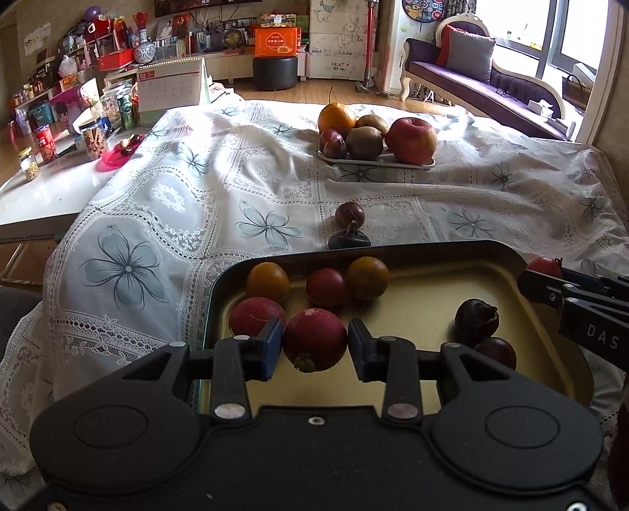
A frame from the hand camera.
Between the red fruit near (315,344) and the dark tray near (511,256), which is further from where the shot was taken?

The dark tray

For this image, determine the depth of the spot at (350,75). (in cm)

Approx. 250.5 centimeters

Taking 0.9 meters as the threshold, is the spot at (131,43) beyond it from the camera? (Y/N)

Y

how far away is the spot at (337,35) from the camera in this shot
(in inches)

Approx. 88.3 inches

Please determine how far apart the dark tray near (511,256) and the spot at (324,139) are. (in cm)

Approx. 32.7 centimeters

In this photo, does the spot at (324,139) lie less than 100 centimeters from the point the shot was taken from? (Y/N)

Y

